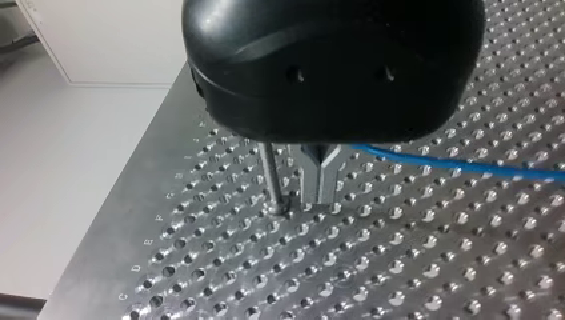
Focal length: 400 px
Which would the camera see as farther away: the perforated table at (412, 266) or the point at (211, 200)?
(a) the perforated table at (412, 266)
(b) the point at (211, 200)
b
how far away is the thin post at (269, 176) from the camera in this shot
(a) 6.6 centimetres
(b) 26.1 centimetres
(c) 51.9 centimetres
(d) 13.2 centimetres
b
Which is farther from the spot the photo was taken from, the point at (496, 118) or the point at (459, 212)?
(a) the point at (459, 212)
(b) the point at (496, 118)
b
Let me know whether the point at (492, 236) is farther from the camera than 14 centimetres.
(a) Yes
(b) No
a
How far away from the viewer does the point at (61, 254) sit?
(a) 69.6 centimetres
(b) 42.0 centimetres
(c) 190.8 centimetres
(d) 115.2 centimetres
d
